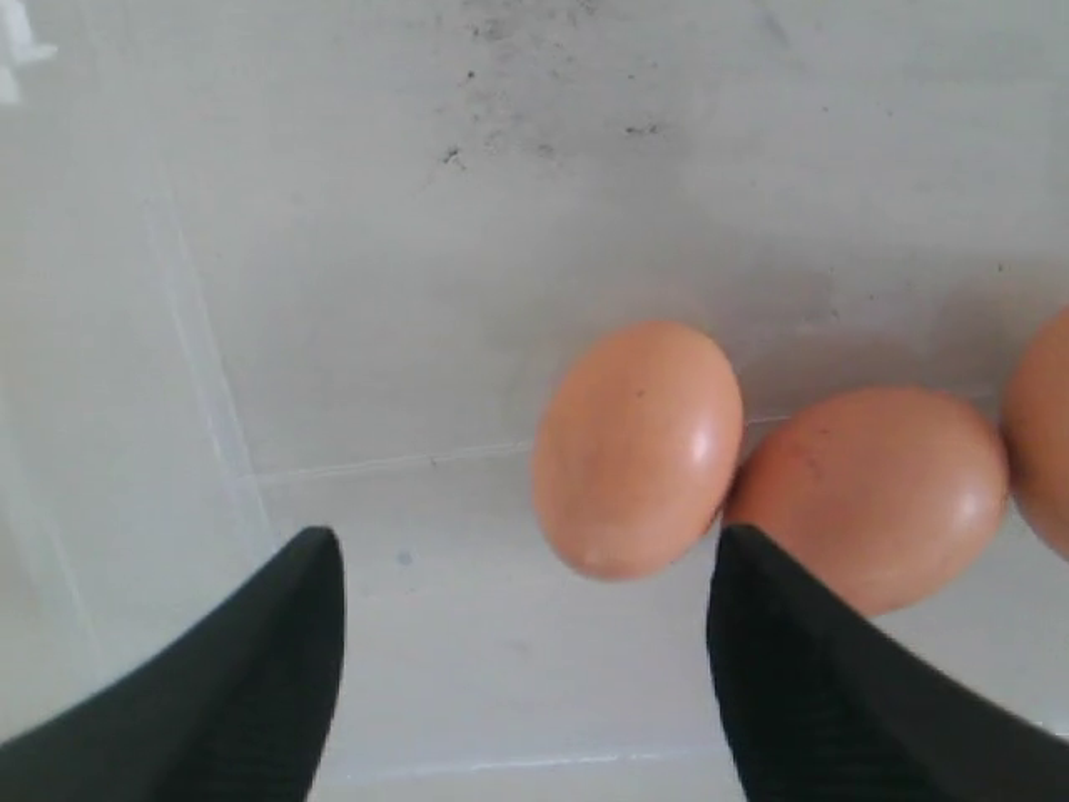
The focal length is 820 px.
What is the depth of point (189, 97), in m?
0.200
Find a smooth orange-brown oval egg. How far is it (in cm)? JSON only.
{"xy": [640, 433], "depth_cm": 16.1}
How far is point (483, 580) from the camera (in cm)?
22.5
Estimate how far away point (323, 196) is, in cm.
20.1
